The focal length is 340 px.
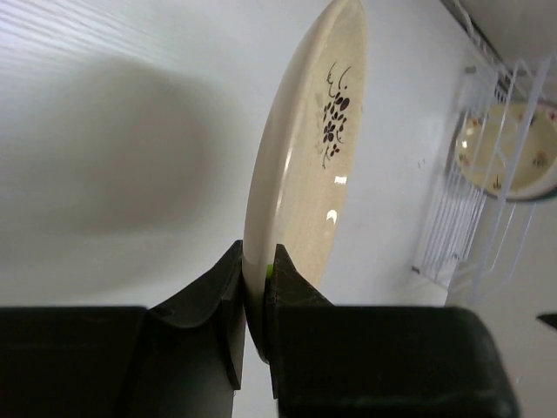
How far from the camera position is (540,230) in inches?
31.15

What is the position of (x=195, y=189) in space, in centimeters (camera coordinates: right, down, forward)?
(-6.1, -1.8, 27.3)

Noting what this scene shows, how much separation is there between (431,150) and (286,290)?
55.3 cm

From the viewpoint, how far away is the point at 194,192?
0.273 metres

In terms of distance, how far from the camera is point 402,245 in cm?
58.6

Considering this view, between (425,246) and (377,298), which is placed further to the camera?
(425,246)

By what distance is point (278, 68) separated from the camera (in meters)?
0.297

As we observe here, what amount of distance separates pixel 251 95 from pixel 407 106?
0.279m

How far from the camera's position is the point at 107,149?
220 mm

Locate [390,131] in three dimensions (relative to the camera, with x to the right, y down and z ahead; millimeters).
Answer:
(159, -108, 456)

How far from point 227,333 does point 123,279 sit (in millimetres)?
193

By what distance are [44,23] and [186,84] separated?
88 mm

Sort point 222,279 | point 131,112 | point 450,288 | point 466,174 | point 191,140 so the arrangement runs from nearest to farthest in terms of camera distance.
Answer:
point 222,279 < point 131,112 < point 191,140 < point 466,174 < point 450,288

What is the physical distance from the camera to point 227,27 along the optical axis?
0.254 metres

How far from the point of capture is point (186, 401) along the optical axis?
0.200 ft

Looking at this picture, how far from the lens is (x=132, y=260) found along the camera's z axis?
253 mm

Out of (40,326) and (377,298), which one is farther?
(377,298)
